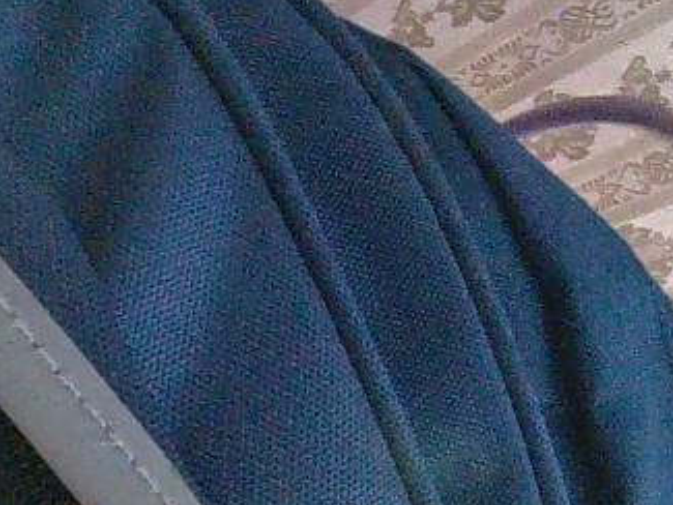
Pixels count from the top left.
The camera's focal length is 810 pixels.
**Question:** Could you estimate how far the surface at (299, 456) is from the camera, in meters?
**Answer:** 0.100

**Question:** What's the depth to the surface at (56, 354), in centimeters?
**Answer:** 7.0

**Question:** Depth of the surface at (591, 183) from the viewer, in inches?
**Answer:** 29.4

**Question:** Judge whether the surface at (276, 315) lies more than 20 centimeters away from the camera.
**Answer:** no

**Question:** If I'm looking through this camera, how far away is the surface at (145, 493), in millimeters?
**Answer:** 69

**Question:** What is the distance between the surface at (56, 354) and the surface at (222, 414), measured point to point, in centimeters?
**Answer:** 3.0

